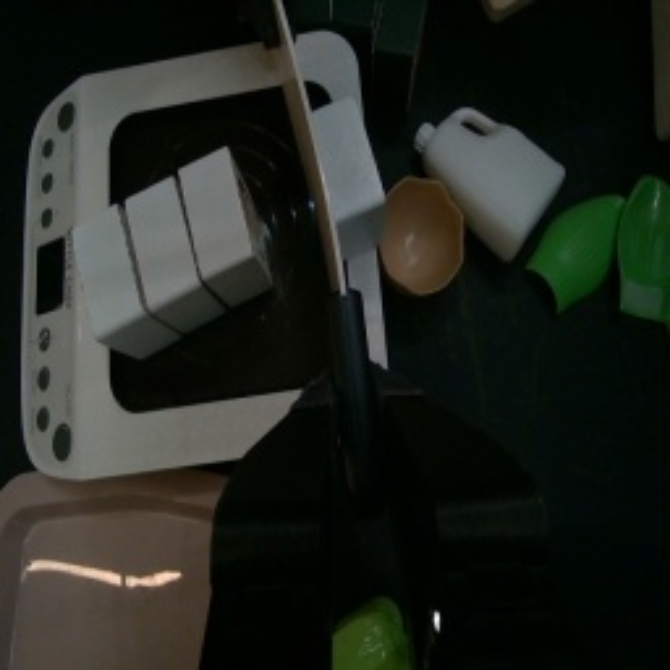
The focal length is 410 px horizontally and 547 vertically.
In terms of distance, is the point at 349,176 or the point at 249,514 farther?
the point at 349,176

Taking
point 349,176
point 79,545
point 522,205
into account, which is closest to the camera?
point 349,176

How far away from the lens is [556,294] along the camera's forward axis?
206 millimetres

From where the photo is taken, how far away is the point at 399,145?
0.769ft

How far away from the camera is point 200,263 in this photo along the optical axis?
6.12 inches

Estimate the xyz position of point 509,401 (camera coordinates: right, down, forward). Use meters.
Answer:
(0.089, 0.022, 0.209)

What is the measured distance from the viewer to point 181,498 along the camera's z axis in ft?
0.678

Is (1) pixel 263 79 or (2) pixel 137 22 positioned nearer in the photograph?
(1) pixel 263 79

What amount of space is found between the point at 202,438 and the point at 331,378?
0.087m

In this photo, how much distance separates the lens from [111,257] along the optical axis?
157 mm

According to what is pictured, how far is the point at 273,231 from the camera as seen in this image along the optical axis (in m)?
0.198

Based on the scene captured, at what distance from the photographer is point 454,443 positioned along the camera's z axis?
89 millimetres

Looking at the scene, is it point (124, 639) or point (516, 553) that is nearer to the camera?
point (516, 553)

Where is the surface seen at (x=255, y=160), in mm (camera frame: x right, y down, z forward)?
(-40, -69, 207)

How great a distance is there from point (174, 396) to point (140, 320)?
4.0cm

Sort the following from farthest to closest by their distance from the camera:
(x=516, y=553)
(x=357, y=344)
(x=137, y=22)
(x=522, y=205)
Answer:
(x=137, y=22), (x=522, y=205), (x=357, y=344), (x=516, y=553)

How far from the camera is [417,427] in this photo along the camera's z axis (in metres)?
0.096

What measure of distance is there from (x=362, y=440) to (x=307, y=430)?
0.83 inches

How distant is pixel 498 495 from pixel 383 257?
0.478ft

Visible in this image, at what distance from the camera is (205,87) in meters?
0.212

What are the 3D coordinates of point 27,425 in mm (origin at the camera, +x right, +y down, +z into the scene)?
(-154, 30, 204)

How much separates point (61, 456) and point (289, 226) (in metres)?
0.136

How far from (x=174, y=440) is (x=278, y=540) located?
0.431ft
